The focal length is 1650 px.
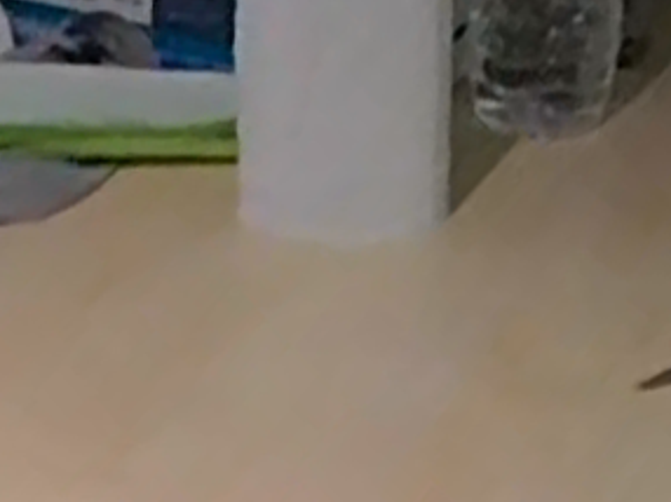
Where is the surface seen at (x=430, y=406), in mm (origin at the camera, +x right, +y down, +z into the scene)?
(33, 54, 579)

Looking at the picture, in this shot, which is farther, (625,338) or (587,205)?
(587,205)

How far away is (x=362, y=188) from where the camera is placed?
2.026 ft

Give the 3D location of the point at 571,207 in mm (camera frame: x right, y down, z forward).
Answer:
(94, -17, 656)

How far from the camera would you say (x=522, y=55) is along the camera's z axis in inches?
28.66

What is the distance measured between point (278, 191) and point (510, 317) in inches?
4.10

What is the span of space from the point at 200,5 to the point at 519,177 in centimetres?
19.1

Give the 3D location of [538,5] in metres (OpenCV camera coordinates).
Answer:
(0.088, -0.106, 0.711)

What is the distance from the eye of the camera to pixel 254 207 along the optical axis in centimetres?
63.2

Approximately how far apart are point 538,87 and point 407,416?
8.29 inches

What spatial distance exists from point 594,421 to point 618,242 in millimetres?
92

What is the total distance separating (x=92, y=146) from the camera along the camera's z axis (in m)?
0.678

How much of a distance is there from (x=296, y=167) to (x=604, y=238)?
0.121 metres

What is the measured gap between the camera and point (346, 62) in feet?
1.980

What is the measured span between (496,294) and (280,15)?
128mm

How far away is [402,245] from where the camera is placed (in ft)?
2.029

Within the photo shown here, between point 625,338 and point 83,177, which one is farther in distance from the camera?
point 83,177

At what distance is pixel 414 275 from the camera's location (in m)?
0.601

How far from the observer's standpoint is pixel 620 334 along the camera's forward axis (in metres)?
0.583

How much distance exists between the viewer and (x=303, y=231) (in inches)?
24.69
